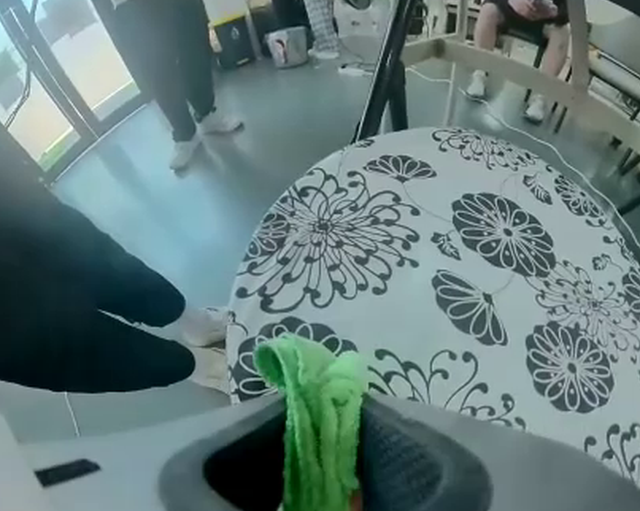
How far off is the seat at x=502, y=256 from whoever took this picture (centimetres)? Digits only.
17.6
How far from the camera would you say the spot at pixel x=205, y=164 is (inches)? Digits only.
49.2
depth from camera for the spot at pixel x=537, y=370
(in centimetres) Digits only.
12.4
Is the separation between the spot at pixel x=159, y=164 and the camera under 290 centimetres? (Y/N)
Y
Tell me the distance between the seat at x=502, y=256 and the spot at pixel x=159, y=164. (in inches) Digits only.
71.7
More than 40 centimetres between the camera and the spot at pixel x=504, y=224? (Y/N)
N
